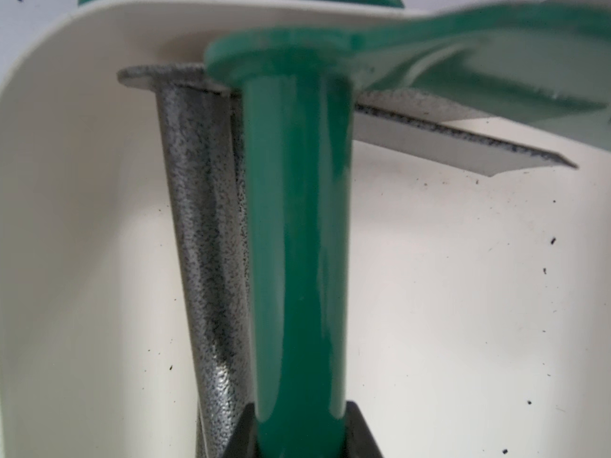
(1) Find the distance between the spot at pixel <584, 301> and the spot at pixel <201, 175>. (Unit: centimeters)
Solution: 20.1cm
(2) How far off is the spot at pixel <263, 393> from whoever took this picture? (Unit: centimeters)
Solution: 6.4cm
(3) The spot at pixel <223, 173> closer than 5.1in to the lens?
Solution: yes
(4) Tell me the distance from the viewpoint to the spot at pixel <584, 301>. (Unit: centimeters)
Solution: 17.5cm
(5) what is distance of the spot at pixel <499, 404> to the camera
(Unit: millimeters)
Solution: 178mm
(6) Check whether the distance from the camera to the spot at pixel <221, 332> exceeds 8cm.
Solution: yes
